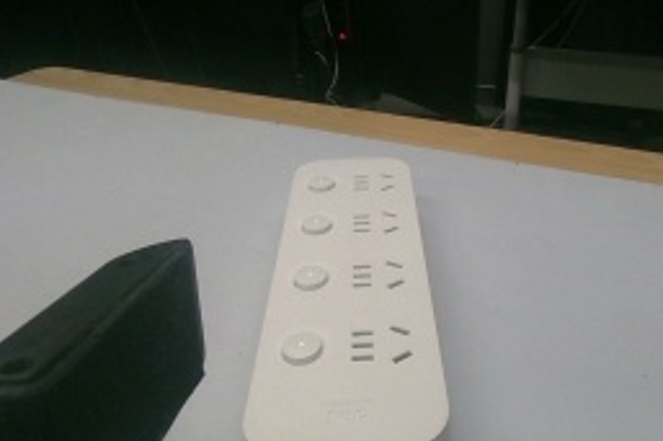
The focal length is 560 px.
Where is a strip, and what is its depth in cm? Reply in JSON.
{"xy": [349, 313], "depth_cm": 22.5}
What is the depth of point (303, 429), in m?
0.178
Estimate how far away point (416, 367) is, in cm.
20.0
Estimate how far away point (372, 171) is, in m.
0.331
